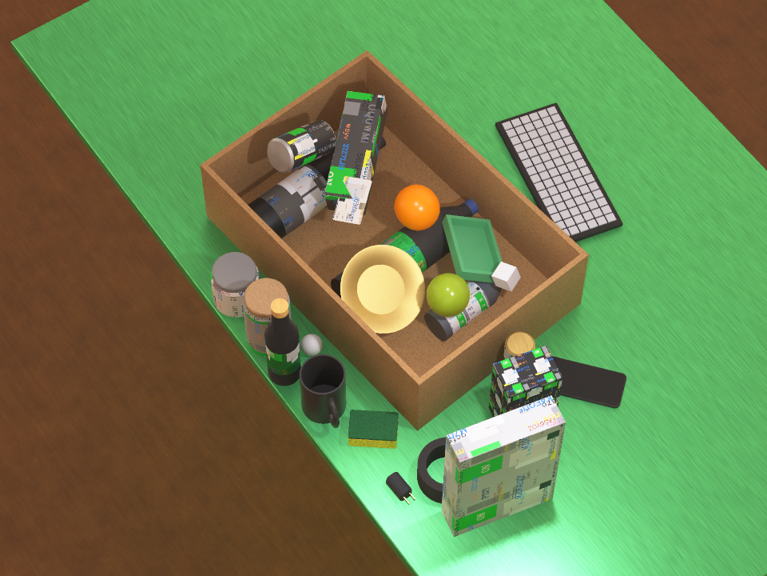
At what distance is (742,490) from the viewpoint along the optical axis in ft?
11.783

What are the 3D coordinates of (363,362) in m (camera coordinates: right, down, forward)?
(-0.035, 0.131, 3.660)

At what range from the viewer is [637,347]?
3739mm

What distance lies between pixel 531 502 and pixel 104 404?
1451 mm

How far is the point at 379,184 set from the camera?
3.918 m

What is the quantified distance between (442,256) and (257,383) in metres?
1.051

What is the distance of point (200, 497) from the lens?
15.004 feet

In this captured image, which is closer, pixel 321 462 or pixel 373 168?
pixel 373 168

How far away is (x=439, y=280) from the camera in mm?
3638

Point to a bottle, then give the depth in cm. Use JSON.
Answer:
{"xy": [282, 346], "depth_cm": 357.4}

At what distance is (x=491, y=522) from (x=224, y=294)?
2.067 ft

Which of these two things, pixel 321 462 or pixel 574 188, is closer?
pixel 574 188

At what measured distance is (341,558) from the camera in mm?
4498

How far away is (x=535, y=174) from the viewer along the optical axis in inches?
154.08

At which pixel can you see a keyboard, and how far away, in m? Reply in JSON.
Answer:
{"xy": [558, 172], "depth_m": 3.920}

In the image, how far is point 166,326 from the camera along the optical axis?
480.0 centimetres

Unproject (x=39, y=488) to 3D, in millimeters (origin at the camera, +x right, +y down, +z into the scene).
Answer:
(-765, 445, 4583)

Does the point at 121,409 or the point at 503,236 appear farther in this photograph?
the point at 121,409

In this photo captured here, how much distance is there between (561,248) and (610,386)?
10.30 inches
